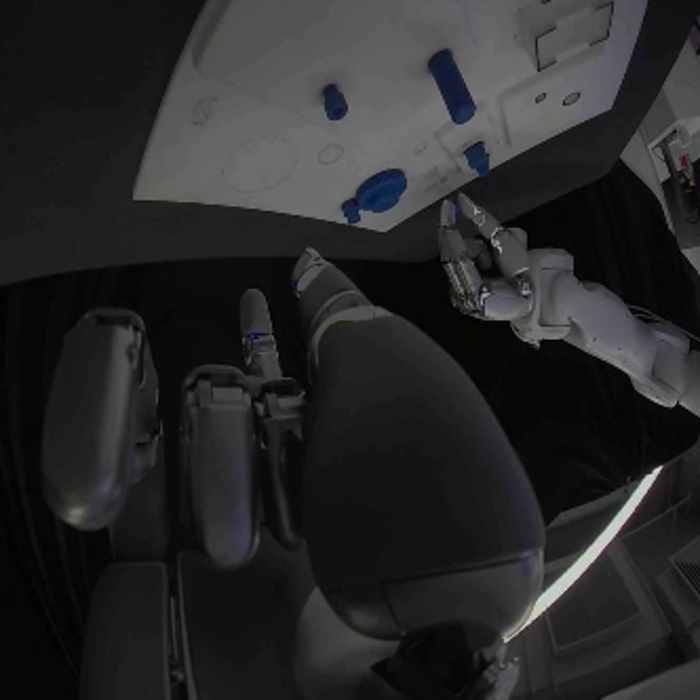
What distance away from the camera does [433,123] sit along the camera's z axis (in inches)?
8.73

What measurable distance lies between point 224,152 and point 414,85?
135mm

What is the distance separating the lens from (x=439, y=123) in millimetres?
224

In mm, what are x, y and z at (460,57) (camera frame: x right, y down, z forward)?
(75, -149, 138)

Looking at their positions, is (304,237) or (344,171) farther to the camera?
(304,237)

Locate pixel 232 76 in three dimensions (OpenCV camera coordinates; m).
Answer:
(-0.054, -0.107, 0.105)

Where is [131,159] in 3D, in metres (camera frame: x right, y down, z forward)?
(-0.140, -0.101, 0.133)

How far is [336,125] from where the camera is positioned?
0.17 meters

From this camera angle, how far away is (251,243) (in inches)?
12.90

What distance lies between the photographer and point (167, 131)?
125mm

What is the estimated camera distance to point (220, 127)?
0.14m

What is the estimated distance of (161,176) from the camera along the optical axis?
0.15 m

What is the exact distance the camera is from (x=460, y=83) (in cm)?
13.2

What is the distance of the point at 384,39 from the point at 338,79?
32mm

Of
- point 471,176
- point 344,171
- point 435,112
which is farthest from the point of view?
point 471,176

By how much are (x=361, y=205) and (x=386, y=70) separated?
6.67 inches

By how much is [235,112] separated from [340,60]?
68mm

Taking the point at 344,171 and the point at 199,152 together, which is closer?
the point at 199,152

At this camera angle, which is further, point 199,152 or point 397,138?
point 397,138

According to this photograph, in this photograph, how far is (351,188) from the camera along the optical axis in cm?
29.0

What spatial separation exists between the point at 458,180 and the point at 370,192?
0.530 ft

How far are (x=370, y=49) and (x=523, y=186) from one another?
19.60 inches

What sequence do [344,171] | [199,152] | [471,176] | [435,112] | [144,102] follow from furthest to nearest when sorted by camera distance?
[471,176], [344,171], [435,112], [199,152], [144,102]
